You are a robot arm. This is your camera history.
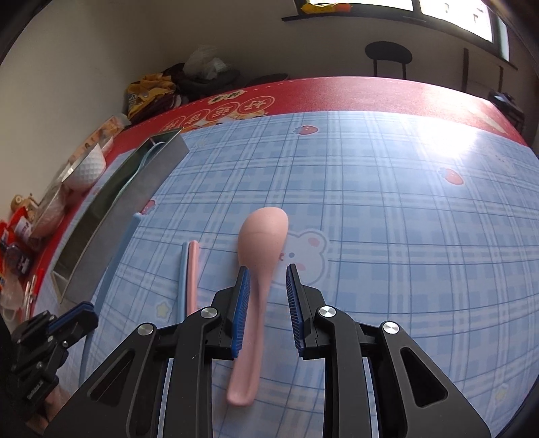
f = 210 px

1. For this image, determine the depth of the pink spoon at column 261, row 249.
139 millimeters
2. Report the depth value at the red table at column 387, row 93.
270 millimeters
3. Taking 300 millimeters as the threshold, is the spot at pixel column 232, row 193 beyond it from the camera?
no
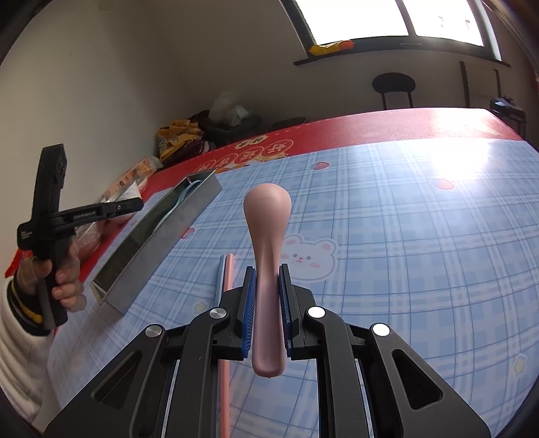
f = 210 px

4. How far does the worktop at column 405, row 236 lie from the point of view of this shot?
153 millimeters
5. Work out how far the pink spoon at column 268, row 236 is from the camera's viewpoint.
134 millimeters
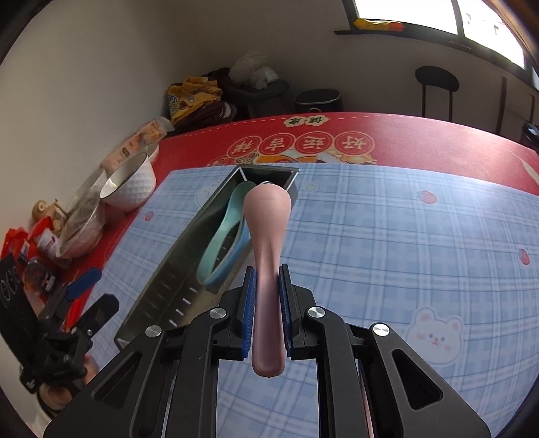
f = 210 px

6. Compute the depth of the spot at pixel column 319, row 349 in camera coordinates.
65 millimeters
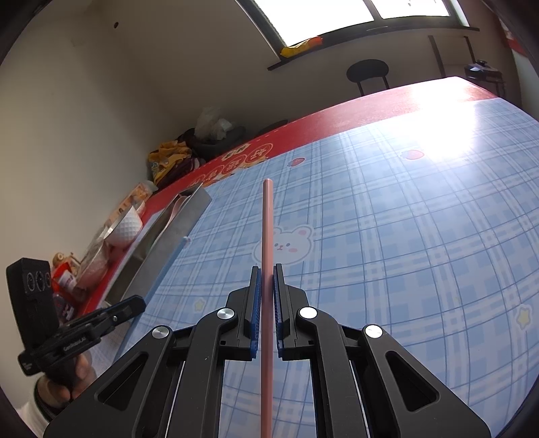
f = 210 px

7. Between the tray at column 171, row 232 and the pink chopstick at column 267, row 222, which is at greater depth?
the tray
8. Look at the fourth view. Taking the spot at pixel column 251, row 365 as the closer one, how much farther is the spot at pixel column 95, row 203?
608 millimeters
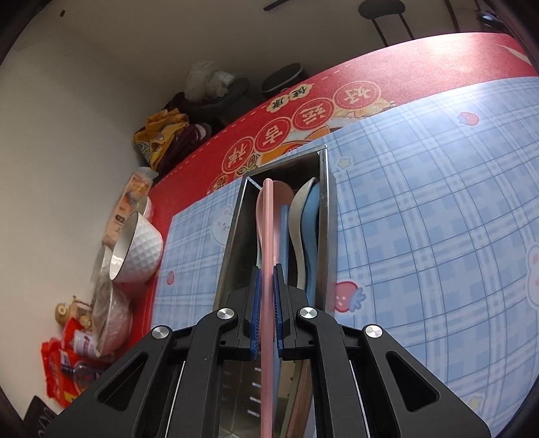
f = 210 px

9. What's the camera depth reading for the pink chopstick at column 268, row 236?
134 millimeters
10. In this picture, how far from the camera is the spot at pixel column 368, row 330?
64 millimeters
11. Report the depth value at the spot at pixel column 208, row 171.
387 millimeters
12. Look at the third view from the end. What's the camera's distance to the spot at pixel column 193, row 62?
863 millimeters
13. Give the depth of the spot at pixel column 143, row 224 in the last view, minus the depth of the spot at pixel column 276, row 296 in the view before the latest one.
235 millimeters
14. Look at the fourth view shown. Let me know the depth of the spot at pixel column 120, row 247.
515 millimeters
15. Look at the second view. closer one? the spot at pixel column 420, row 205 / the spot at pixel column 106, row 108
the spot at pixel column 420, row 205
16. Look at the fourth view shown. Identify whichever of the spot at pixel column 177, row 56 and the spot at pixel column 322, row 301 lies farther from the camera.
the spot at pixel column 177, row 56
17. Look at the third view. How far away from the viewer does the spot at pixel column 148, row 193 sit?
397 millimeters
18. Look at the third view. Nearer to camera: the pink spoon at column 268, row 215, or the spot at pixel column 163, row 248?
the pink spoon at column 268, row 215
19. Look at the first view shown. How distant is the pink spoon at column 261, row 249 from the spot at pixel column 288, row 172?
95 millimeters
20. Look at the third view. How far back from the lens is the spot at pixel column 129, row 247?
316 millimeters
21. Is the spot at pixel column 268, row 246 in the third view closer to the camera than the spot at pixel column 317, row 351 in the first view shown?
no
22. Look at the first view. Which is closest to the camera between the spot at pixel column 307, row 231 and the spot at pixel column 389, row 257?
the spot at pixel column 389, row 257
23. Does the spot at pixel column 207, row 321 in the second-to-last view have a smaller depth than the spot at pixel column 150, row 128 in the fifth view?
yes
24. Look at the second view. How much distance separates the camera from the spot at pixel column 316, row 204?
234 millimeters
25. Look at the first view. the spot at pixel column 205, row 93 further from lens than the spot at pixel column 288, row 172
yes
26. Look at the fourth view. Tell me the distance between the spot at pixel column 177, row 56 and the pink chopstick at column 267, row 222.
1471 millimeters
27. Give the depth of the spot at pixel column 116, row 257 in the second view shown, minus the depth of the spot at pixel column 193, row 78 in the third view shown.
-474 millimeters
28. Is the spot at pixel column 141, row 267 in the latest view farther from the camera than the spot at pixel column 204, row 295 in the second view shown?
yes
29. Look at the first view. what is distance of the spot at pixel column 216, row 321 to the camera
74 millimeters
